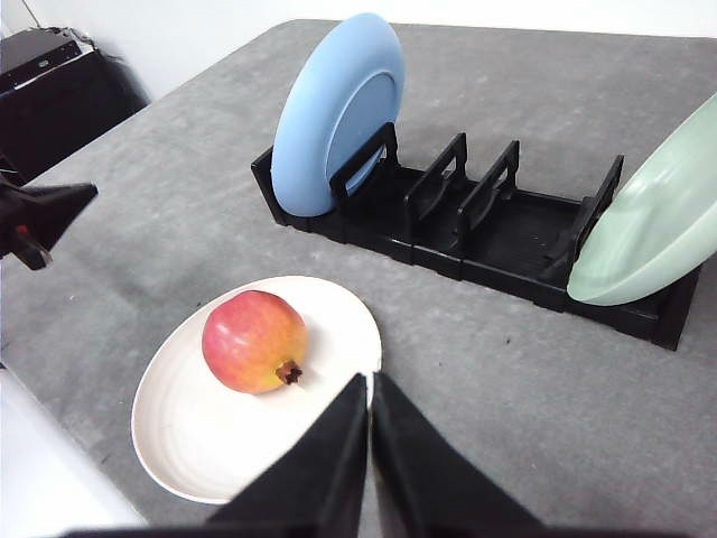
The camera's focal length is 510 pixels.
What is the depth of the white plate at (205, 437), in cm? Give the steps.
Actual size ~ 20.1 cm
Edge pixels: (142, 464), (349, 292)
Apparent size = sqrt((349 - 142)**2 + (464 - 292)**2) = 269 px
Distance = focal length * actual size / apparent size = 510 * 20.1 / 269 = 38.1 cm
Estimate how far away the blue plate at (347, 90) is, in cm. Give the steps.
Actual size ~ 17.9 cm
Edge pixels: (276, 195), (392, 32)
Apparent size = sqrt((392 - 276)**2 + (195 - 32)**2) = 200 px
Distance = focal length * actual size / apparent size = 510 * 17.9 / 200 = 45.6 cm
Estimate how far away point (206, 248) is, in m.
0.568
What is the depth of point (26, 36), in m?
1.623
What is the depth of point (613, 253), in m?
0.399
